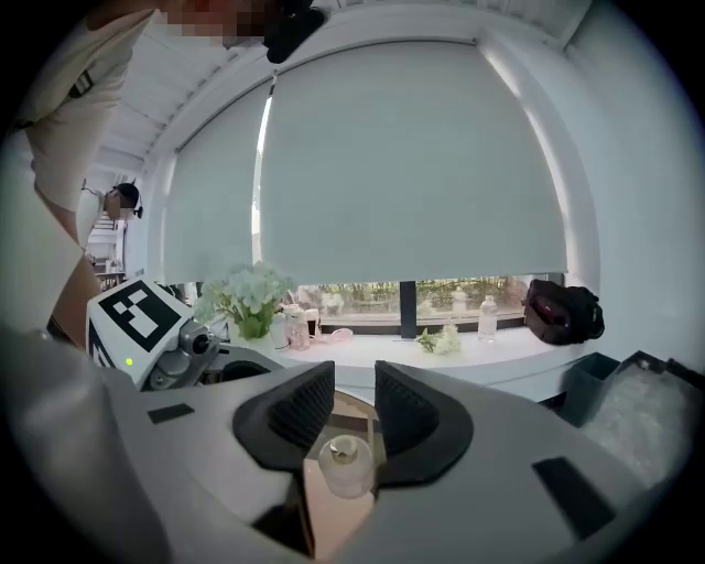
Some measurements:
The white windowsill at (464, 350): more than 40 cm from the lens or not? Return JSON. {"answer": true}
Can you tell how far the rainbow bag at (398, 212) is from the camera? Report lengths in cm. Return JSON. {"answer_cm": null}
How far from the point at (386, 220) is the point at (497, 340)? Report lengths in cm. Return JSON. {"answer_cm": 79.0}
